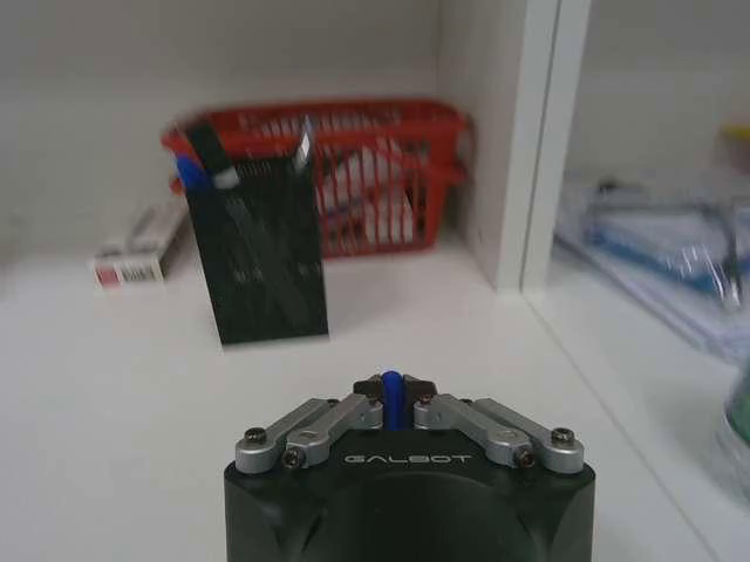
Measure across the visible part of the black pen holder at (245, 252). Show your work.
Physical span ≈ 7.1 cm
Edges: (200, 259), (320, 242)
Span in pixels = √((320 - 200)² + (259 - 242)²) = 121 px
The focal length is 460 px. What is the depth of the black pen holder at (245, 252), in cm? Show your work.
Distance = focal length · physical span / span in pixels = 460 · 7.1 / 121 = 27.0 cm
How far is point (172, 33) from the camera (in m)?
0.455
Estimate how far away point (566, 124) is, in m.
0.294
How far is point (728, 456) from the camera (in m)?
0.195
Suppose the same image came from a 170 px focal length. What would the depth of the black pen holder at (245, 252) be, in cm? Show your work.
Distance = focal length · physical span / span in pixels = 170 · 7.1 / 121 = 10.0 cm
